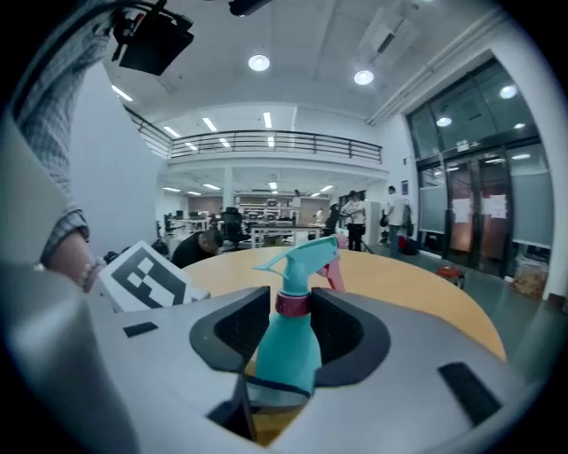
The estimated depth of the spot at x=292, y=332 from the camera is 3.6 inches.
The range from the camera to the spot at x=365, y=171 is 162.3 inches.
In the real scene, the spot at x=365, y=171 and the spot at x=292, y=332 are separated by 205.5 inches, point to point.
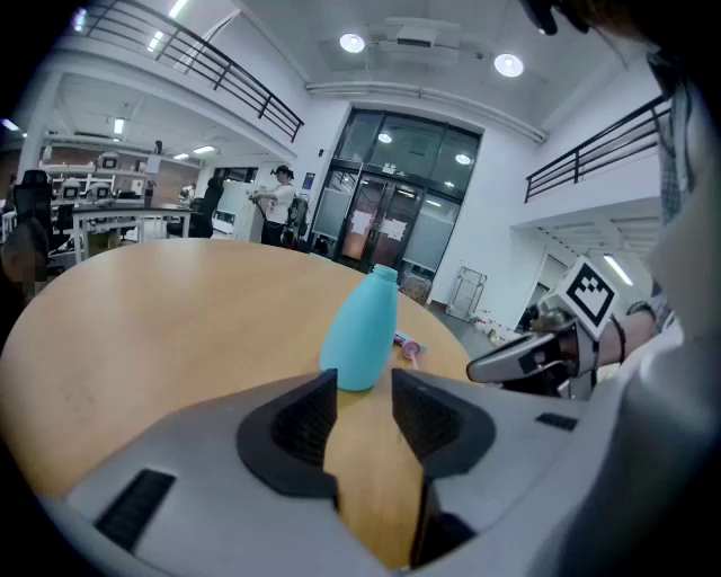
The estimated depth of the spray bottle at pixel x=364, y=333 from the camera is 7.7 inches.
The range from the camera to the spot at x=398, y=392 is 4.0 inches.
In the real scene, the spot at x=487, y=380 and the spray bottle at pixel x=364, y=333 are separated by 5.7 inches, point to point.
